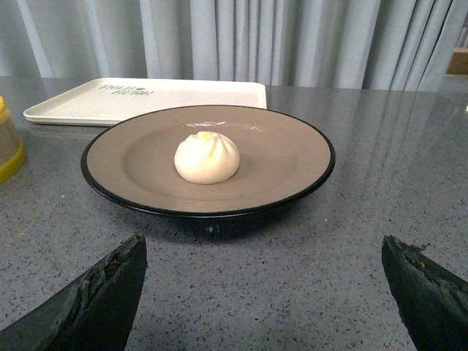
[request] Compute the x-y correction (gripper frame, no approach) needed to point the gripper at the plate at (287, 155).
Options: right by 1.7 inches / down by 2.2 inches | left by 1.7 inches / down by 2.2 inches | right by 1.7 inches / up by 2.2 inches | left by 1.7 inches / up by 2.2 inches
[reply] right by 1.7 inches / down by 2.2 inches
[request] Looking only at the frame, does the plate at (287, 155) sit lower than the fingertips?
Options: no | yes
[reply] no
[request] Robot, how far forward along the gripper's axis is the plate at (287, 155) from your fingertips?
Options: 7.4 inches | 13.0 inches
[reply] 7.4 inches
